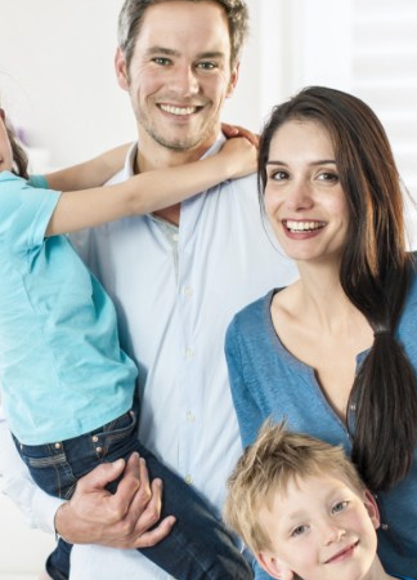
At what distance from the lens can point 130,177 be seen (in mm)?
2021

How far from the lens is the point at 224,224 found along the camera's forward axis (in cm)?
198

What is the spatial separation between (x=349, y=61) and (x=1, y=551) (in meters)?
2.69

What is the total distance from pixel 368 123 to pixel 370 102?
390cm

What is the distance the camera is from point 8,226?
6.18 ft

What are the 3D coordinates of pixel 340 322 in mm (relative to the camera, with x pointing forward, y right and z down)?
(1689, 182, 45)

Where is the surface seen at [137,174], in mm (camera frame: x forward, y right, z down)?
(2039, -120, -194)

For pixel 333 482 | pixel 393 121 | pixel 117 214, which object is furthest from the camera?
pixel 393 121

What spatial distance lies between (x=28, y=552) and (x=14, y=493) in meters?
2.02

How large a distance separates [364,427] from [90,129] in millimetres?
4072

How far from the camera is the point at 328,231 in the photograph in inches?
64.1

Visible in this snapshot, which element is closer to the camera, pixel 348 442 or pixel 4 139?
pixel 348 442

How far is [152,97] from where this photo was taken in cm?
193

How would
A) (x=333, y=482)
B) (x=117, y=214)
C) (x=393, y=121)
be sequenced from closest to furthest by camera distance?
(x=333, y=482)
(x=117, y=214)
(x=393, y=121)

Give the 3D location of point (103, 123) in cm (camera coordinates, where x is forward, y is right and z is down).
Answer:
(550, -48, -76)

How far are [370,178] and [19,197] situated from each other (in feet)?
1.90

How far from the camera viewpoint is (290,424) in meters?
1.68

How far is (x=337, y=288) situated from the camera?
5.52 ft

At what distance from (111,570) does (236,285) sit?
50cm

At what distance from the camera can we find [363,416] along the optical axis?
1.62 metres

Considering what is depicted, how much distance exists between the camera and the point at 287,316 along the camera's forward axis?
5.70 feet

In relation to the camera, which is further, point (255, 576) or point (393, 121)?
point (393, 121)

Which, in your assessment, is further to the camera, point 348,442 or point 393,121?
point 393,121
